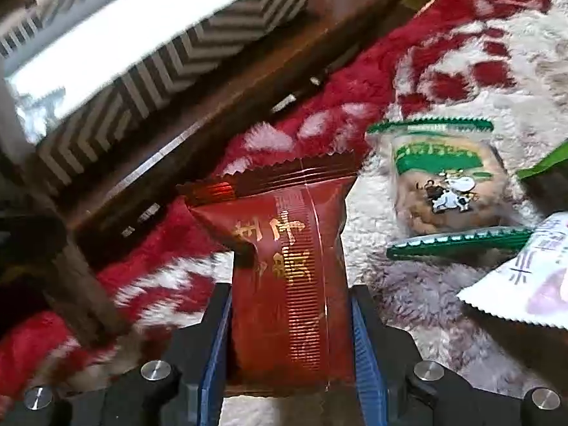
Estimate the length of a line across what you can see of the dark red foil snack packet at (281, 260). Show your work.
True span ≈ 6.1 cm
Edges: (267, 167), (301, 388)
Span in pixels = √((301 − 267)² + (388 − 167)²) = 224 px
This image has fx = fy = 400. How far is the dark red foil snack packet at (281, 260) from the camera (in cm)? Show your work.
Distance = focal length × true span ÷ span in pixels = 400 × 6.1 ÷ 224 = 10.9 cm
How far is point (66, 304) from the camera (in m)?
0.144
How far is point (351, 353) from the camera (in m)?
0.096
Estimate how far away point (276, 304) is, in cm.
9.8
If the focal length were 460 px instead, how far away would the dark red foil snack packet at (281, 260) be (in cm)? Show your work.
Distance = focal length × true span ÷ span in pixels = 460 × 6.1 ÷ 224 = 12.5 cm
